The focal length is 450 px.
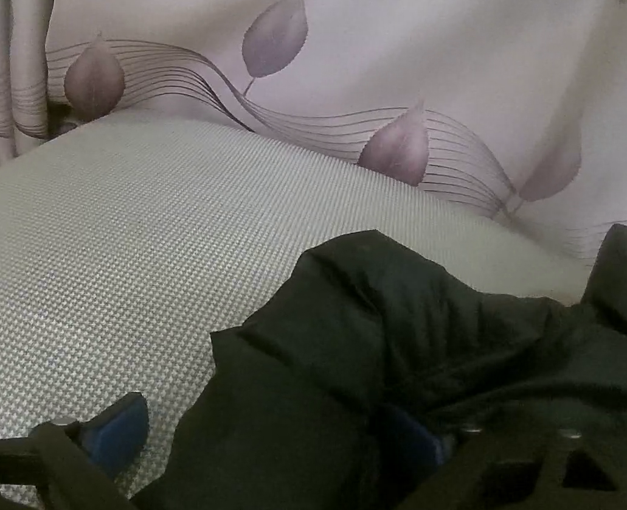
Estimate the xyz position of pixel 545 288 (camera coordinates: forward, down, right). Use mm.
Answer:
(314, 22, 177)

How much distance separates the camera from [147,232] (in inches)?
10.11

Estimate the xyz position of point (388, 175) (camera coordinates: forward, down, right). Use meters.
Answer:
(0.396, -0.070, 0.067)

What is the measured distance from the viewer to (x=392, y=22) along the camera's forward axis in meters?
0.33

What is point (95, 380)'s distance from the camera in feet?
0.56

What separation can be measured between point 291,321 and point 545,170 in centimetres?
28.9

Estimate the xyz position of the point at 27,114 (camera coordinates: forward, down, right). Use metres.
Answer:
(0.364, -0.145, -0.272)

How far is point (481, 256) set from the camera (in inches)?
12.76

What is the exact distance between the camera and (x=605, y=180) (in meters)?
0.33

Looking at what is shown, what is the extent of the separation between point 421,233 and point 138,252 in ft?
0.64

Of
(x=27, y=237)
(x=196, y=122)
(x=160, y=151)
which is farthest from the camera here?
(x=196, y=122)

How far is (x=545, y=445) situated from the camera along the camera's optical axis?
8.2 cm

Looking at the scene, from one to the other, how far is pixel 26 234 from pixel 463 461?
0.25 meters

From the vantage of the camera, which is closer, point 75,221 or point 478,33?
point 75,221

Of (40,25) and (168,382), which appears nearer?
(168,382)

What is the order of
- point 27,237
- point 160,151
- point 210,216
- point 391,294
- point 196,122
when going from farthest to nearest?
point 196,122
point 160,151
point 210,216
point 27,237
point 391,294

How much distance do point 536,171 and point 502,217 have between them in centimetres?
5.3

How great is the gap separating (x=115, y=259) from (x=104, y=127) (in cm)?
18.0

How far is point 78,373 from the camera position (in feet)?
0.56

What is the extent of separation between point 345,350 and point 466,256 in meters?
0.20

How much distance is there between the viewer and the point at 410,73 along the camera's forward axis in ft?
1.13

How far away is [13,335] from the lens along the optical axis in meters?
0.17

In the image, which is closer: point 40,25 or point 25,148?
point 40,25
